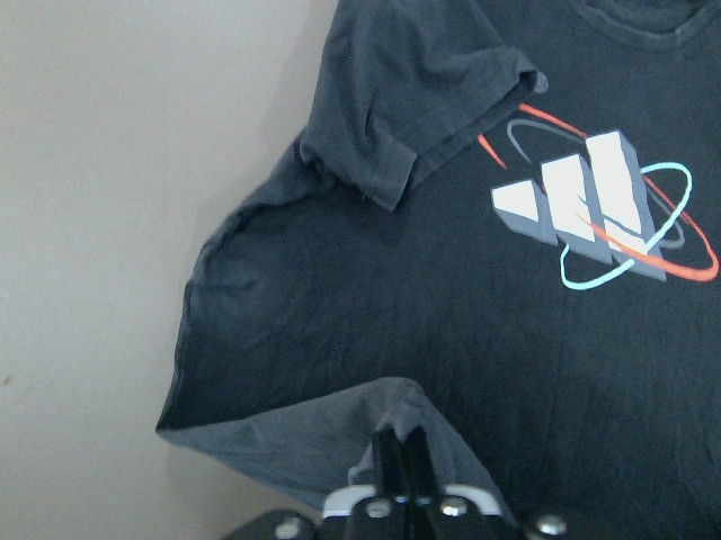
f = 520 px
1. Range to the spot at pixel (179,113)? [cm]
Looks like 35.5 cm.
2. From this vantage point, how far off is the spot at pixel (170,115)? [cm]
Somewhere near 35.3 cm.
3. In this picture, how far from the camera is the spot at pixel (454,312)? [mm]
346 mm, roughly.
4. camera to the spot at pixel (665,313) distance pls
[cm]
About 36.5 cm.
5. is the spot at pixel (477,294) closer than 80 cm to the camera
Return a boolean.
True
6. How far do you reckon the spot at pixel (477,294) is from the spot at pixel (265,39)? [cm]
About 23.6 cm, straight-line.
